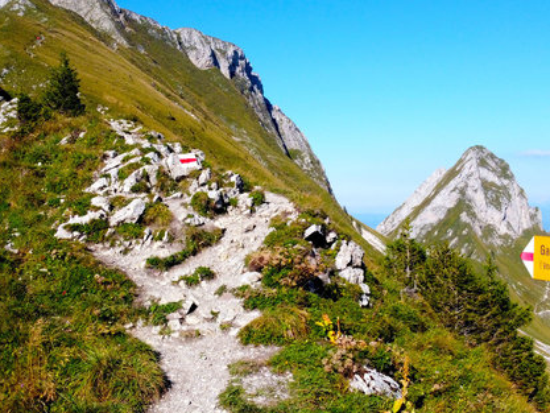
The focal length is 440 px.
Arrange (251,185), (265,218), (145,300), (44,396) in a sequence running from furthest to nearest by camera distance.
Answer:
(251,185) > (265,218) > (145,300) > (44,396)

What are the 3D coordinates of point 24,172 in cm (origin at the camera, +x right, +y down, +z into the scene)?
(-1231, -169, 2104)

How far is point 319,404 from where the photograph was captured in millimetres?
9363

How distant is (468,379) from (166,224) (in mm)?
12290

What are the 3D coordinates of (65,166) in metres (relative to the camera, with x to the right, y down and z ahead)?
(-10.37, -1.96, 21.19)

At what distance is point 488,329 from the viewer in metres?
36.4

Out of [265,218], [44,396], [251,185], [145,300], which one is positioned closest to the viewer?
[44,396]

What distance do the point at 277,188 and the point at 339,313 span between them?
10.8m

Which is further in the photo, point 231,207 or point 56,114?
point 56,114

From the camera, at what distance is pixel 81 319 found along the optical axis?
12792 mm

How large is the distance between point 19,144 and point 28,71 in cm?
4659

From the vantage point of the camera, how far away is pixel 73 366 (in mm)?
10571

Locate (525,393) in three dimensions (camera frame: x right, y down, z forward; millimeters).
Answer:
(8121, 6068, 14810)

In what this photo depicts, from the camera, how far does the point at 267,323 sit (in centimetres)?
1275

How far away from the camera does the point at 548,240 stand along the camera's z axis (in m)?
5.43

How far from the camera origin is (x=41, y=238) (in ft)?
55.4

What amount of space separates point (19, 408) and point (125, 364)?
2289 mm

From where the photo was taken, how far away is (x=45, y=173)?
2104cm

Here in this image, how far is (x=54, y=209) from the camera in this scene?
61.6 feet

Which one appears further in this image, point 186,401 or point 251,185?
point 251,185

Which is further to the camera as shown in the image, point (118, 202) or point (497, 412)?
point (118, 202)

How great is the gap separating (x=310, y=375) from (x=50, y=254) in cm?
1074

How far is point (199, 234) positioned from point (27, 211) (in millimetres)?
7550
